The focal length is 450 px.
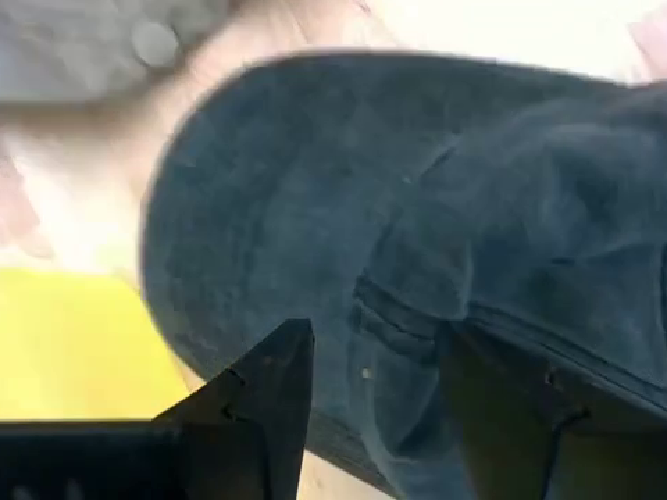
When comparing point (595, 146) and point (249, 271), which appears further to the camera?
point (249, 271)

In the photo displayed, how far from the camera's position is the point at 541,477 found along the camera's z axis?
63 millimetres

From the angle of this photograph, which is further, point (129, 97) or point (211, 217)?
point (129, 97)

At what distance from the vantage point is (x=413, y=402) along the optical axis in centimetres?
11.6

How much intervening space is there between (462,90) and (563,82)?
0.031 metres

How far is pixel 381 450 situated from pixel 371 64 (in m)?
0.121

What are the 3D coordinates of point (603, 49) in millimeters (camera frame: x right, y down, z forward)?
(86, -64, 143)

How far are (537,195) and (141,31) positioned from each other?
0.535 feet

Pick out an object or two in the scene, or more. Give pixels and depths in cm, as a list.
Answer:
- hat [468, 181]: 11.6 cm

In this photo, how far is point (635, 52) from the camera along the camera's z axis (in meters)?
0.141

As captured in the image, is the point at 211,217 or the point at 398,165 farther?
the point at 211,217

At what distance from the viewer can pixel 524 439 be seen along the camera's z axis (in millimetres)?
67

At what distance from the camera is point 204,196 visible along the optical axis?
0.157 metres

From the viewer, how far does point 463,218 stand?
113 mm

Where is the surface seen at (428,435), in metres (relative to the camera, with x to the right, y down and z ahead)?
(0.025, 0.048, 0.115)

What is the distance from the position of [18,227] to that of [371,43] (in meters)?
0.175

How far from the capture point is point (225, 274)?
15.2 cm

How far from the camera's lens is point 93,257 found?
0.637ft
